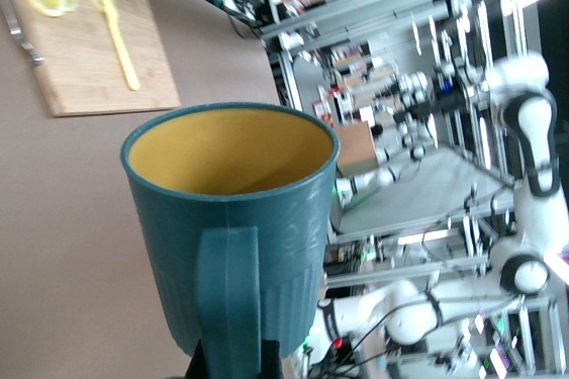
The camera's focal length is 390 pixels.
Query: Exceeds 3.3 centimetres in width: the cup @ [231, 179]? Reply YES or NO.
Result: YES
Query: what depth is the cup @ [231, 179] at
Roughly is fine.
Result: about 18 centimetres
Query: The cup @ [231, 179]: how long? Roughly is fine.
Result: about 11 centimetres
